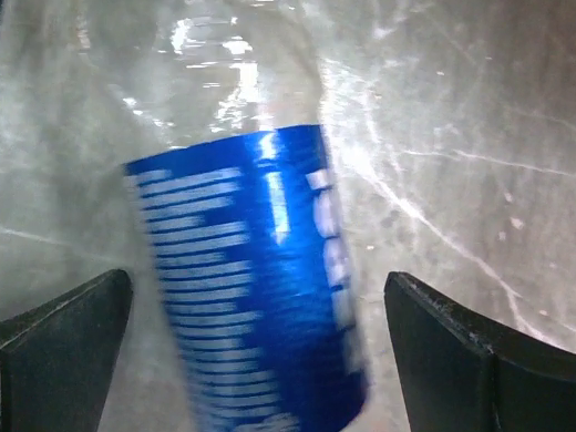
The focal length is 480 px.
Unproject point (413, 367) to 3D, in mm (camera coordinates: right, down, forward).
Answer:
(31, 38, 120)

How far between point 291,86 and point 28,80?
3.27 inches

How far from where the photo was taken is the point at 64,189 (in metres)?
0.14

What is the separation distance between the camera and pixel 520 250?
0.22m

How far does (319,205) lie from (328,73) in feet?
0.24

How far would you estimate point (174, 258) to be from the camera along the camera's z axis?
4.57 inches

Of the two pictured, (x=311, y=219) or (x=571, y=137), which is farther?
(x=571, y=137)

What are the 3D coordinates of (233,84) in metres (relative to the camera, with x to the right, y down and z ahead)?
(-0.018, -0.044, 0.161)

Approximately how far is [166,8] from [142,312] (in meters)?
0.10

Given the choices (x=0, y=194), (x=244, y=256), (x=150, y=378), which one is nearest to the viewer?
(x=244, y=256)

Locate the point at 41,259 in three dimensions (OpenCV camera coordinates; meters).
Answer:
(-0.075, 0.013, 0.143)

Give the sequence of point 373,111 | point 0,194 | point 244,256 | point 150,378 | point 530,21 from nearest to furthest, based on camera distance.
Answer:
point 244,256 < point 0,194 < point 150,378 < point 373,111 < point 530,21

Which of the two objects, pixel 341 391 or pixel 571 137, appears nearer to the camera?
pixel 341 391

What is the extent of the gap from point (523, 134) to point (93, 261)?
0.601 feet

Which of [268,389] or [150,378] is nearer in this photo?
[268,389]

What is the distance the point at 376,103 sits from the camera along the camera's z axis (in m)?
0.18

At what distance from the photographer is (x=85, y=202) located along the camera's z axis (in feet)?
0.48

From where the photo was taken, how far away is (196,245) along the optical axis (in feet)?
0.37

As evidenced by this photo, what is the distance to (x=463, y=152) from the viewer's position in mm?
201

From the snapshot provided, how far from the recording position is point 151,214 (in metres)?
0.12

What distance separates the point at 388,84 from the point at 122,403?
0.486ft

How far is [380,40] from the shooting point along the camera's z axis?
0.592 feet
